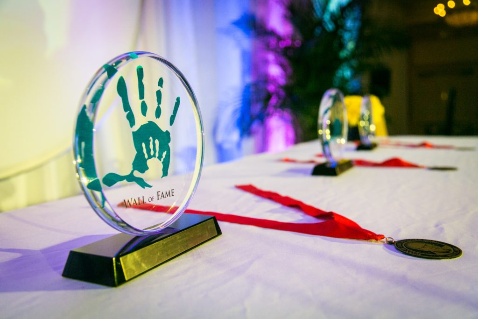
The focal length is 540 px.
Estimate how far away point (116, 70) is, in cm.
46.0
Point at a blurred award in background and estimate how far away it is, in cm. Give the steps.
Position in the image: (332, 133)
Edge pixels: (332, 175), (333, 88)
Span in pixels = sqrt((333 - 332)**2 + (175 - 88)**2) = 87 px
Real span ~ 15.7 cm
Distance from the camera = focal length * real span / span in pixels = 540 * 15.7 / 87 = 97.4 cm
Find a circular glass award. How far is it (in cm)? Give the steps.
Position in the image: (139, 143)
Edge pixels: (137, 52), (139, 234)
Span in pixels = sqrt((139 - 137)**2 + (234 - 52)**2) = 182 px
Real span ~ 16.8 cm
Distance from the camera = focal length * real span / span in pixels = 540 * 16.8 / 182 = 49.8 cm
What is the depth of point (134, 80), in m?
0.498
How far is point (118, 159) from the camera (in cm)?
48.7
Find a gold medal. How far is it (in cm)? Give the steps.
Position in the image: (426, 248)
Edge pixels: (386, 241), (461, 253)
Span in pixels = sqrt((461 - 386)**2 + (253 - 241)**2) = 76 px
Real span ~ 7.3 cm
Distance from the camera = focal length * real span / span in pixels = 540 * 7.3 / 76 = 51.9 cm
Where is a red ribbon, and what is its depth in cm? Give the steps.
Position in the image: (317, 229)
Edge pixels: (136, 206), (384, 237)
Span in pixels = sqrt((384 - 136)**2 + (237 - 206)**2) = 250 px
Real span ~ 27.3 cm
Distance from the camera = focal length * real span / span in pixels = 540 * 27.3 / 250 = 59.0 cm
